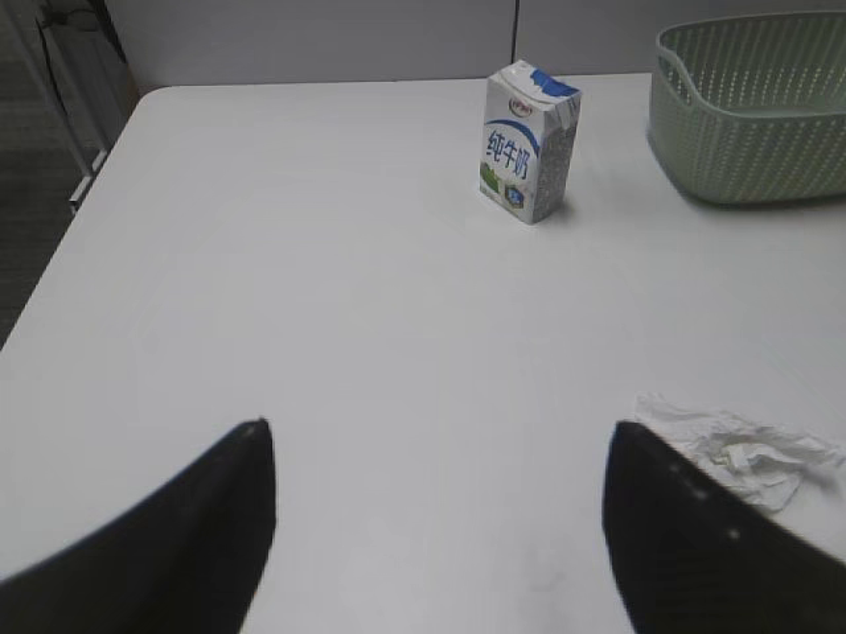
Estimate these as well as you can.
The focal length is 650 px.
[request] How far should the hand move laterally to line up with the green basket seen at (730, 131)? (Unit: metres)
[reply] 0.215 metres right
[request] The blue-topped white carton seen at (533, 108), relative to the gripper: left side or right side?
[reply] right
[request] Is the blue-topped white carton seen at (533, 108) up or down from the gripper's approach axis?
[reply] up
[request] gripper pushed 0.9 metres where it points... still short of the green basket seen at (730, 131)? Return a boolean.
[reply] false
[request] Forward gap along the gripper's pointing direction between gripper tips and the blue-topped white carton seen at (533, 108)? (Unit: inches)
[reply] 14.7 inches
